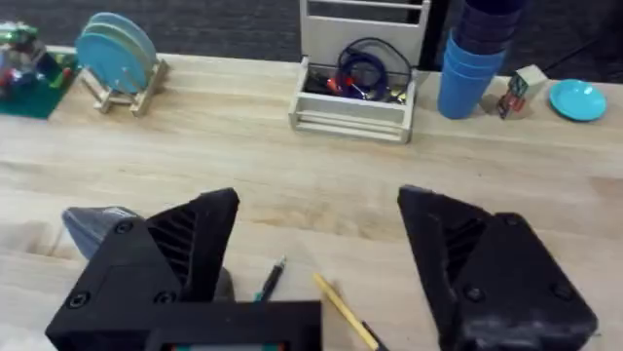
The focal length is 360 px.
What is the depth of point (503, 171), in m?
0.51
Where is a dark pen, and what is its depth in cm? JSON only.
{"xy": [271, 281], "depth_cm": 45.1}
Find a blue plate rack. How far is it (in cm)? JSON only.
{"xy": [116, 54], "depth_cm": 56.7}
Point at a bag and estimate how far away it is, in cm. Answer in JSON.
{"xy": [97, 224], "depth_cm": 41.6}
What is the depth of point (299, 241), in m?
0.48
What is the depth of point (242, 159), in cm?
55.6
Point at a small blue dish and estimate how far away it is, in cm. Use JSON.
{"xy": [576, 99], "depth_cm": 55.2}
